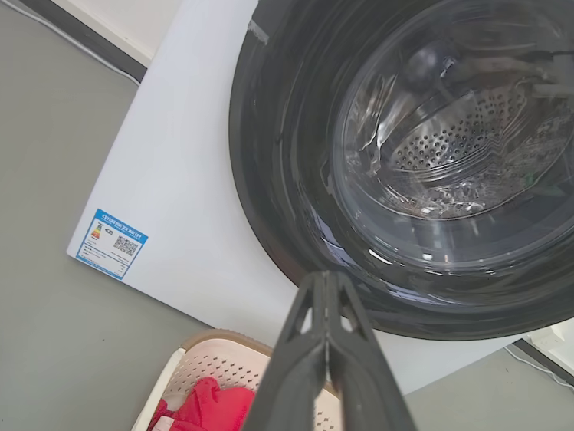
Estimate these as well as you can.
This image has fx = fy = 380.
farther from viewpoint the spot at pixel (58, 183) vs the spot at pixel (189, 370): the spot at pixel (58, 183)
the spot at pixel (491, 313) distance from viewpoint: 43.0 centimetres
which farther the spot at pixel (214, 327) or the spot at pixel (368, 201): the spot at pixel (214, 327)
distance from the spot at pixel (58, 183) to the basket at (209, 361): 39.8 centimetres
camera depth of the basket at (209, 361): 47.0 centimetres
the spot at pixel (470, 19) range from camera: 30.1 centimetres
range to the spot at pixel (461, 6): 29.2 centimetres
